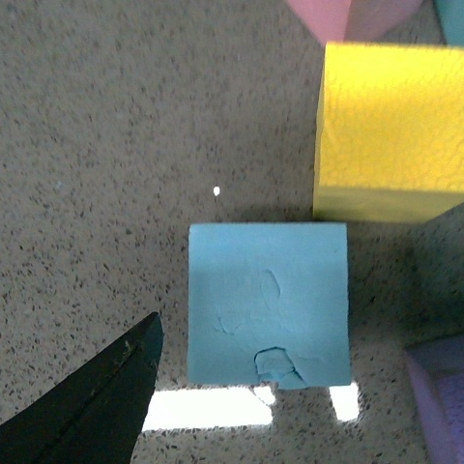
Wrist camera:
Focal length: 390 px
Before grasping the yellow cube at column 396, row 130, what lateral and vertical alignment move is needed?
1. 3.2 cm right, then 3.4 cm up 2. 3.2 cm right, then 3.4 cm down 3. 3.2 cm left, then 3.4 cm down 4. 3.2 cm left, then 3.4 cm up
1
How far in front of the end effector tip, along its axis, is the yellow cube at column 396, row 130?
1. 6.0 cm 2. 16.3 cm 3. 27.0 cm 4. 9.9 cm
1
